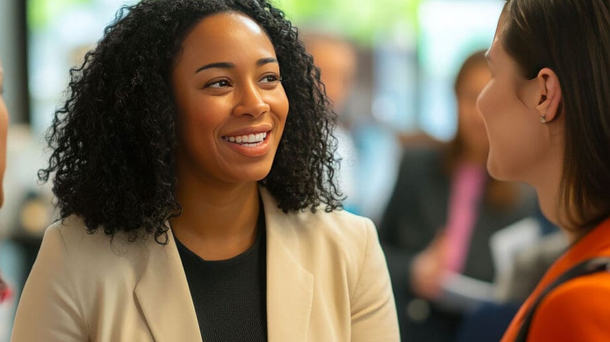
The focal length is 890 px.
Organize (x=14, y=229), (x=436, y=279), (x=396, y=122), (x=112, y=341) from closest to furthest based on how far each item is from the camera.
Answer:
1. (x=112, y=341)
2. (x=436, y=279)
3. (x=14, y=229)
4. (x=396, y=122)

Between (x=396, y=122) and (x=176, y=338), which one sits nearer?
(x=176, y=338)

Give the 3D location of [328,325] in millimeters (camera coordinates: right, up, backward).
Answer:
(48, -317, -1823)

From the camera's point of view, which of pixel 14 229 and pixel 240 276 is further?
pixel 14 229

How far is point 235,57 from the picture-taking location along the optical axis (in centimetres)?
178

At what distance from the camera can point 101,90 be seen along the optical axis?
72.3 inches

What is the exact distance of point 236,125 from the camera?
1.76m

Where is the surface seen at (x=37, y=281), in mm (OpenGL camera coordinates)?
(-523, -215, -1718)

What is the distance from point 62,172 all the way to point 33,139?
3557mm

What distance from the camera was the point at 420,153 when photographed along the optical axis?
365cm

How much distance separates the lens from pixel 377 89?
704cm

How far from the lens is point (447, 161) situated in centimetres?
354

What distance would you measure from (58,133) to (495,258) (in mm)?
2037

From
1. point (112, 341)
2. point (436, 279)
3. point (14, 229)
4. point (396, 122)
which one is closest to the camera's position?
point (112, 341)

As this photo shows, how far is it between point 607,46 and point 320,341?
846mm

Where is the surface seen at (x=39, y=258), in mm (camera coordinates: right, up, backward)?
(-532, -174, -1762)

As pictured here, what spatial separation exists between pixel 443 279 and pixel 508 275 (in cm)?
41

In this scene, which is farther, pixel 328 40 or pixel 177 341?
pixel 328 40

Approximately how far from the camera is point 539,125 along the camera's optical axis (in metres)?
1.38

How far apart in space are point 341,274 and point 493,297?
5.30ft

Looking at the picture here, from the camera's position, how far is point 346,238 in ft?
6.33

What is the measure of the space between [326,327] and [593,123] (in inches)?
29.8

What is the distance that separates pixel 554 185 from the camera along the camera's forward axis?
138cm
